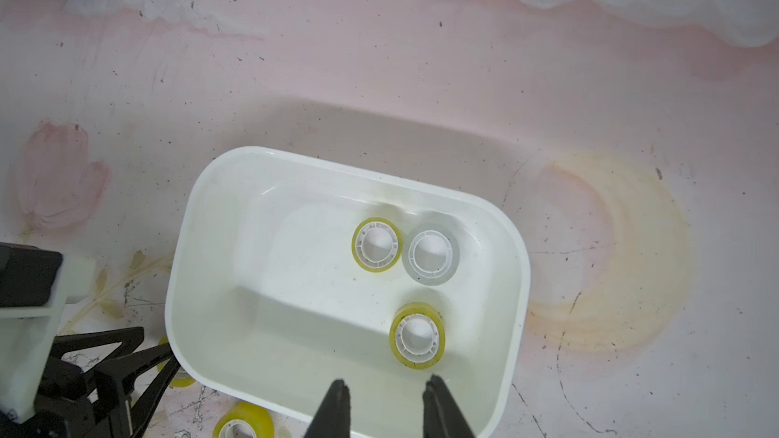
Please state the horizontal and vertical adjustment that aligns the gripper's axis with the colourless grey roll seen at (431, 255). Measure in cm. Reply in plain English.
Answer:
To center the colourless grey roll seen at (431, 255) on the tool axis, the gripper moves 3.8 centimeters right and 5.3 centimeters down.
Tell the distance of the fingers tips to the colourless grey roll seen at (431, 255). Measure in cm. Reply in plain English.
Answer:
The gap from the gripper tips to the colourless grey roll seen at (431, 255) is around 16.8 centimeters.
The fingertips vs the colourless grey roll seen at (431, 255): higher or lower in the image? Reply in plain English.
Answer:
In the image, the fingertips appear lower than the colourless grey roll seen at (431, 255).
